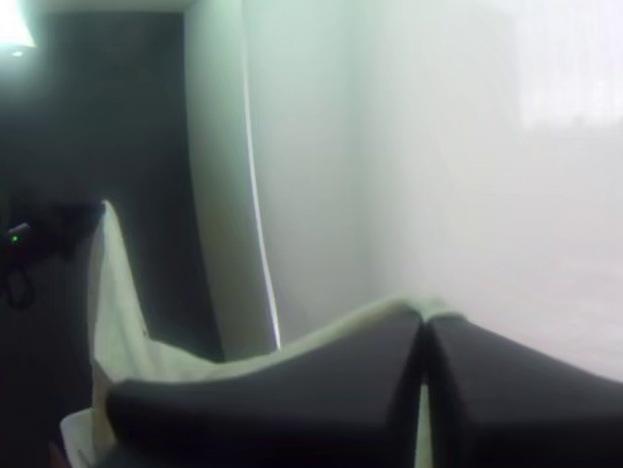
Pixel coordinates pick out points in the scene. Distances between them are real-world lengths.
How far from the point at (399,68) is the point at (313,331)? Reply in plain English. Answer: From the point at (313,331) to the point at (399,68) it is 0.81 meters.
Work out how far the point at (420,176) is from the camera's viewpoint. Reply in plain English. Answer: The point at (420,176) sits 0.90 meters from the camera.
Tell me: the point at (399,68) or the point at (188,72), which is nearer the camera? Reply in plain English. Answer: Comparing the point at (399,68) and the point at (188,72), the smaller distance from the camera belongs to the point at (399,68).
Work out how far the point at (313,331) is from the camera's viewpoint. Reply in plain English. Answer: The z-distance from the camera to the point at (313,331) is 1.36 meters.
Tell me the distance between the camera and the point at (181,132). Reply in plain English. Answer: The photo places the point at (181,132) at a depth of 1.85 meters.
